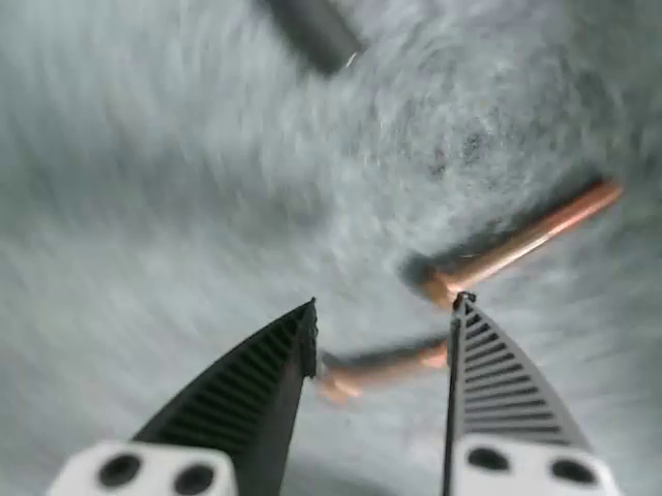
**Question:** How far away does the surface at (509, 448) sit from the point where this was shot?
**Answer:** 74 millimetres

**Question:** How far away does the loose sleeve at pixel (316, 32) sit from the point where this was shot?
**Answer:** 151 millimetres

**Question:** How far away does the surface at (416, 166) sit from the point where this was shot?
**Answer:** 167 millimetres

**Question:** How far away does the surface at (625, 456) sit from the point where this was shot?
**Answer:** 204 millimetres

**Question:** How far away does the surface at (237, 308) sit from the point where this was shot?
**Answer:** 191 millimetres

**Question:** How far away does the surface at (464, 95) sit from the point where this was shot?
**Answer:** 157 millimetres

